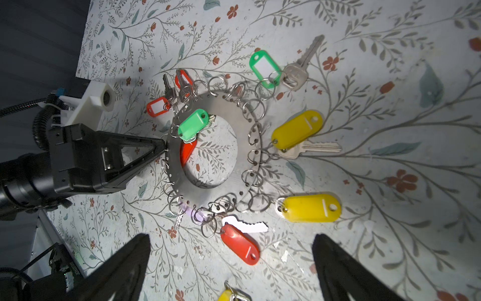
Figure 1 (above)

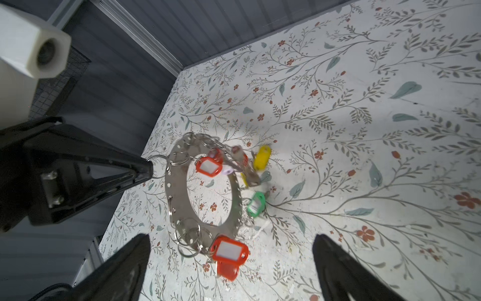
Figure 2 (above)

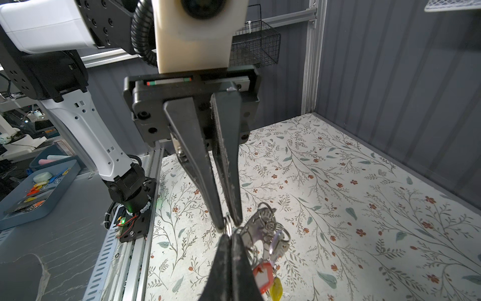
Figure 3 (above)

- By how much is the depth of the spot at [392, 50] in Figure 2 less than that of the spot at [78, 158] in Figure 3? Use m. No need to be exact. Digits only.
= 0.49
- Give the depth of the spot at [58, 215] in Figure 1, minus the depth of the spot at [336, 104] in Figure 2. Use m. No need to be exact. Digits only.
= 0.17
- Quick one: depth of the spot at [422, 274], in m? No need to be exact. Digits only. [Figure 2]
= 0.16
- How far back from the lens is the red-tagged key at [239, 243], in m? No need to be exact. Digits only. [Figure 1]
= 0.18
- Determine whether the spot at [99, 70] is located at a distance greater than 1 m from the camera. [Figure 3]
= no
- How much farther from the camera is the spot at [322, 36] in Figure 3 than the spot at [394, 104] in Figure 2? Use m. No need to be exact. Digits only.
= 0.46
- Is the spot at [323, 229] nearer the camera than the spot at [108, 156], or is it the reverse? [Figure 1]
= spot at [323, 229]
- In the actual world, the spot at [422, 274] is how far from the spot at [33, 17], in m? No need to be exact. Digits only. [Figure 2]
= 0.37
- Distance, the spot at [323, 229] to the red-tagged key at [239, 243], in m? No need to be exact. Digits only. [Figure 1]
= 0.08
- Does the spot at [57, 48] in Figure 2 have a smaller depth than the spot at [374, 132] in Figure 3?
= yes
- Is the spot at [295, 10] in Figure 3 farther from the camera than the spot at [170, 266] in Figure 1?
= yes
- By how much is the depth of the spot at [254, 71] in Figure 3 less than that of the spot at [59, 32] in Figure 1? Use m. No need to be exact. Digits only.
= 0.35
